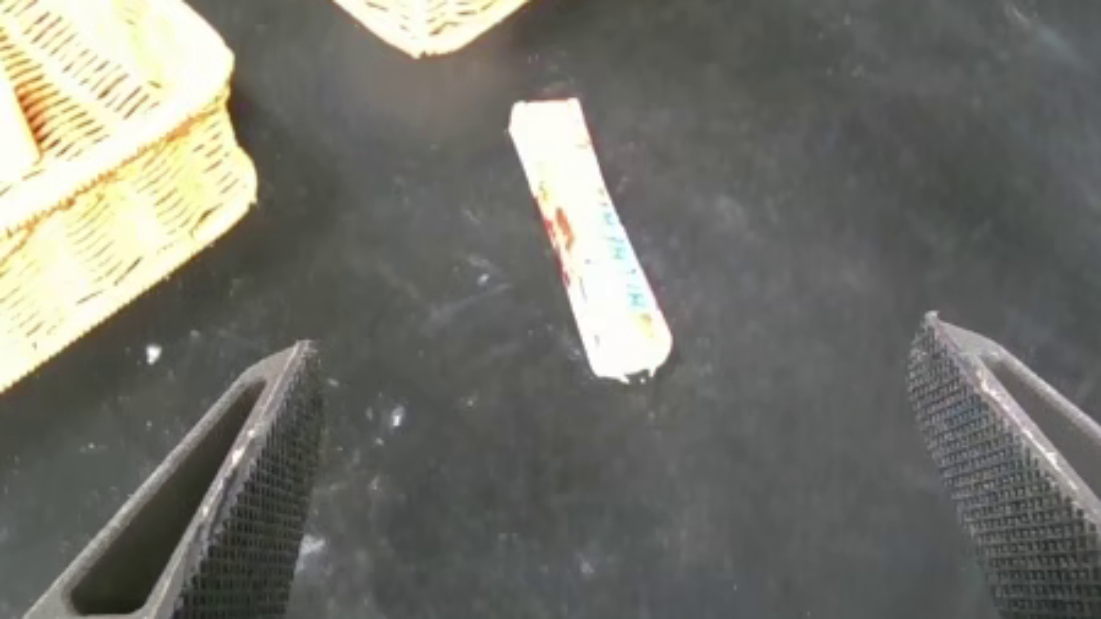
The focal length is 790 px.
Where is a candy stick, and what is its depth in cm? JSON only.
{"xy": [588, 233], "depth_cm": 31.4}
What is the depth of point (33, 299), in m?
0.258
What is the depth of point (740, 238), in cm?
34.9
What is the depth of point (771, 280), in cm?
34.1
